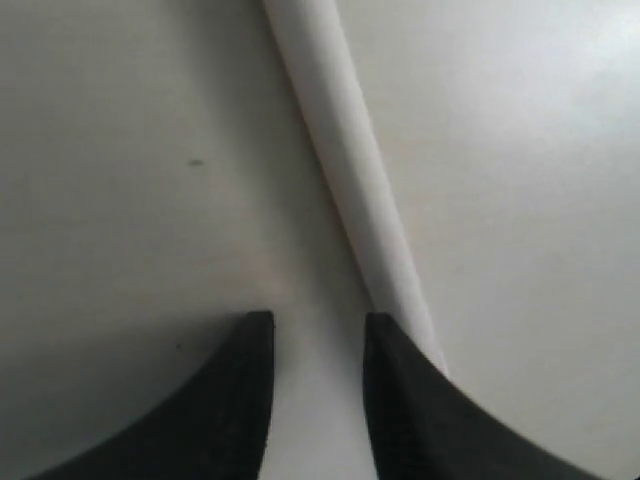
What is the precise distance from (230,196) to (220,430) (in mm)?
47

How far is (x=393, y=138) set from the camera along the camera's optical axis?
11.3 cm

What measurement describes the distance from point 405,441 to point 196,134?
0.215 feet

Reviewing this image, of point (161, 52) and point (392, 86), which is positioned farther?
point (392, 86)

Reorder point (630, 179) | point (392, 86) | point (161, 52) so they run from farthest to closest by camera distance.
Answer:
point (630, 179), point (392, 86), point (161, 52)

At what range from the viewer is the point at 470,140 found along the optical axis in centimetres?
12.2

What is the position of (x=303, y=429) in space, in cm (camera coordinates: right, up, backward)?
(-0.4, -5.5, -12.9)

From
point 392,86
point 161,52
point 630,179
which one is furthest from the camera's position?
point 630,179

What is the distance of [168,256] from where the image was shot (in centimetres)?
10.0

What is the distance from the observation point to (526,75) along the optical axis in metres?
0.13

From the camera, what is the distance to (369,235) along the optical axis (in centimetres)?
11.7

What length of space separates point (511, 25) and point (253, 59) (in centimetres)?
6.6

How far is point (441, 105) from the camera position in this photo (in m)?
0.12

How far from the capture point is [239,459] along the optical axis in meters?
0.08

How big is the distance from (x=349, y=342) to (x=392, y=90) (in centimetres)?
6.3

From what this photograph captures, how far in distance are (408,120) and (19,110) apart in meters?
0.08

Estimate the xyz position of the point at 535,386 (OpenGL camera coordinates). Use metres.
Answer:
(0.072, -0.055, -0.164)

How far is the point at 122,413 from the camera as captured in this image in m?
0.10

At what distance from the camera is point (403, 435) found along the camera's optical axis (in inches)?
3.11

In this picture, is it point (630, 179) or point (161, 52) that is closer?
point (161, 52)

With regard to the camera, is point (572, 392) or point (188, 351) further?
point (572, 392)

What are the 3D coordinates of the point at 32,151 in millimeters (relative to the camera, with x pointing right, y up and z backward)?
(-48, 11, -84)

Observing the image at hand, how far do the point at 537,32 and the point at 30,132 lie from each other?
0.12 metres
